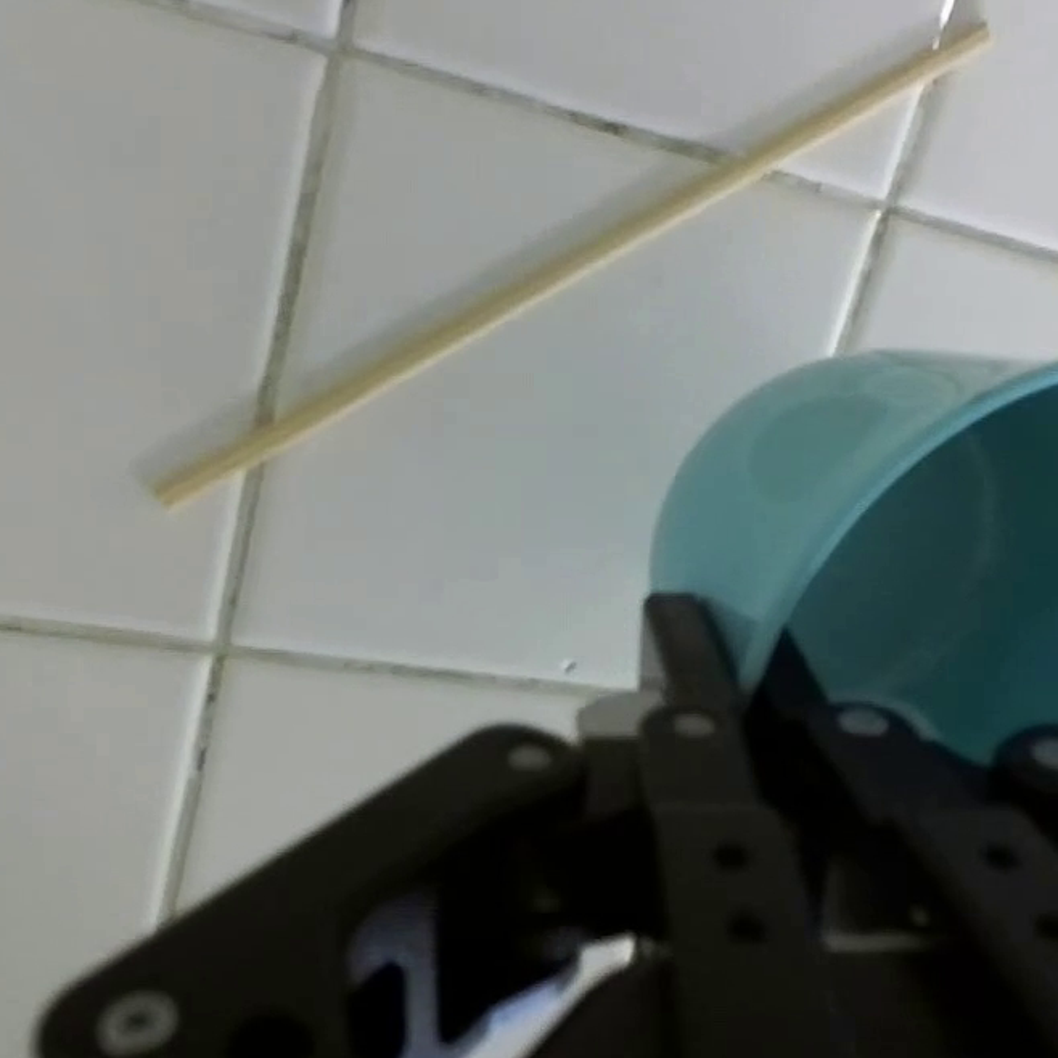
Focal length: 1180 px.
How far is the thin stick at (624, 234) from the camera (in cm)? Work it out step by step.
True size ~ 18.2 cm
Edges: (159, 499), (985, 30)
Size in pixels = sqrt((985 - 159)**2 + (499 - 30)**2) = 950 px
Depth = focal length * true size / size in pixels = 1180 * 18.2 / 950 = 22.6 cm
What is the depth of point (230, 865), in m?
0.250
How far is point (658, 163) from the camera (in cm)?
22.2
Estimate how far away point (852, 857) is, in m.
0.113
